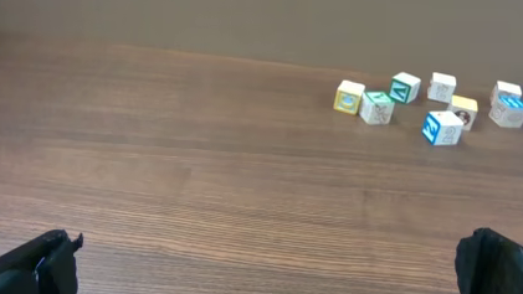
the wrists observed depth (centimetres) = 7.5
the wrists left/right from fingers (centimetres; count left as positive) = -4.8
